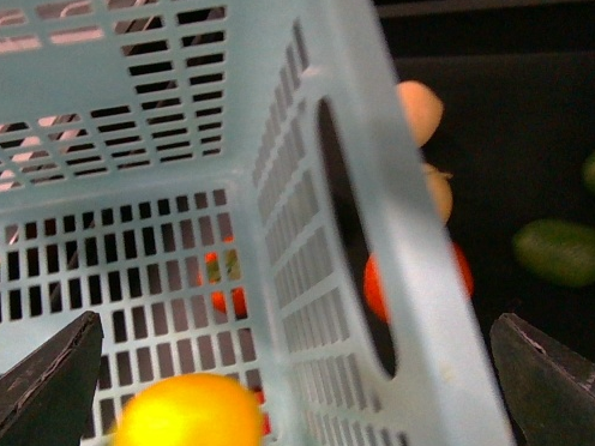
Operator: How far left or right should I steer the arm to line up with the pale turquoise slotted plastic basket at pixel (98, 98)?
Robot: 9.5 centimetres left.
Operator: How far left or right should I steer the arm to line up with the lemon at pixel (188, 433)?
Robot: 4.2 centimetres left.
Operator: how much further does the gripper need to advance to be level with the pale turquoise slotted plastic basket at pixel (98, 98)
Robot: 18.7 centimetres.
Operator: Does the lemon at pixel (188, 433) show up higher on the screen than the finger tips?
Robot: Nope.
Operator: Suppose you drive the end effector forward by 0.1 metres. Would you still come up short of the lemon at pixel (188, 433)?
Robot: Nope.
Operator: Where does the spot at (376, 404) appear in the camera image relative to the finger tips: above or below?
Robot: Below.
